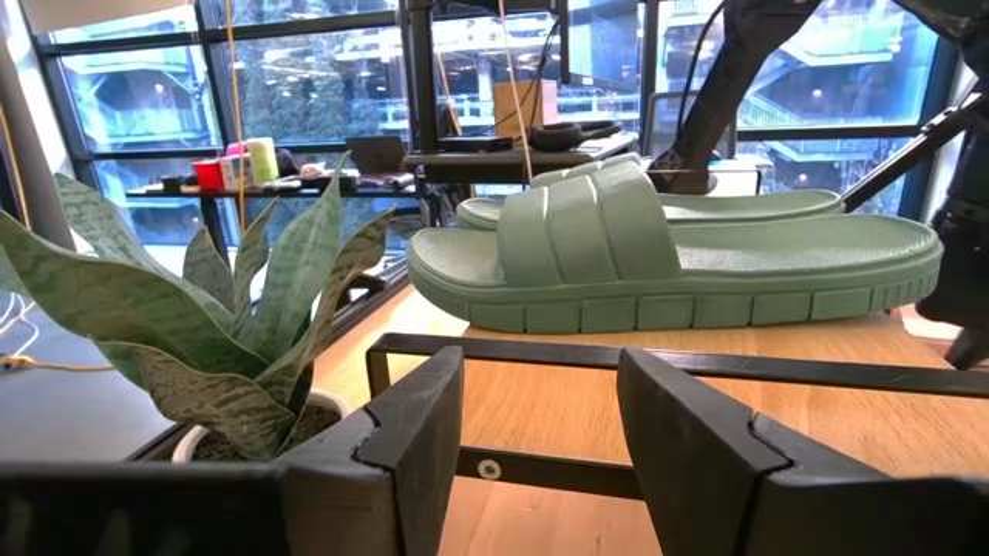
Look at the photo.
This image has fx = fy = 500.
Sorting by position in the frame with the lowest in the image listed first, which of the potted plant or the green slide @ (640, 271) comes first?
The potted plant
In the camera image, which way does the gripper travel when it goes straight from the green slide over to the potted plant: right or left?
Left
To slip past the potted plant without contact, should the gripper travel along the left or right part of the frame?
Right
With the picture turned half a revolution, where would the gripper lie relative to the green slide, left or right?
Right
